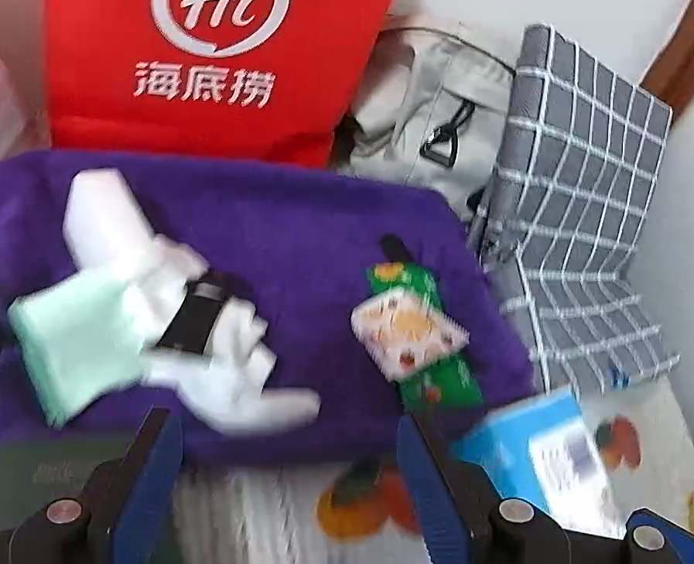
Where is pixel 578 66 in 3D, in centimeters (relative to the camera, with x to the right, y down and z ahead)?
(20.0, -18.1, 34.0)

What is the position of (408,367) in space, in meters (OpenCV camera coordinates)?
(0.041, 0.055, 0.305)

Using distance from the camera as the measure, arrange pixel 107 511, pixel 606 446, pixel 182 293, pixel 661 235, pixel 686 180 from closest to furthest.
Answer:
pixel 107 511 → pixel 182 293 → pixel 606 446 → pixel 686 180 → pixel 661 235

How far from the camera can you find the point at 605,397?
396mm

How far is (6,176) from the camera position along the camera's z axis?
0.247m

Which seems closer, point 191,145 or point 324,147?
point 191,145

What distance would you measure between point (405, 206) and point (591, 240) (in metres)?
0.211

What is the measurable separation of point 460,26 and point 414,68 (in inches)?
2.09

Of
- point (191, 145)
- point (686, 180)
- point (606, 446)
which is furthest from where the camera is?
point (686, 180)

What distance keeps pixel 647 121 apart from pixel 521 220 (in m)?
0.221

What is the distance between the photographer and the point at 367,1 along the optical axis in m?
0.279

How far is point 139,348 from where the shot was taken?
234 millimetres

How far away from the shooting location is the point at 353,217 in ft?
1.291

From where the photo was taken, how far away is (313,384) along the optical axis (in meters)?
0.287

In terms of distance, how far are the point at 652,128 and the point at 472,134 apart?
23.7 centimetres

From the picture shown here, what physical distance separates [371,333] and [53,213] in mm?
230

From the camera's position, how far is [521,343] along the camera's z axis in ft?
1.105

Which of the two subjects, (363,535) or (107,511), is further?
(363,535)

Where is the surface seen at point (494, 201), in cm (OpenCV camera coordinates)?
(12.1, -6.5, 37.2)

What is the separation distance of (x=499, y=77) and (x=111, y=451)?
0.384m

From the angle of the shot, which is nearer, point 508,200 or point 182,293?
point 182,293

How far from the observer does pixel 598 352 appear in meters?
0.390

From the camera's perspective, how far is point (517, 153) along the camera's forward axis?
13.73 inches
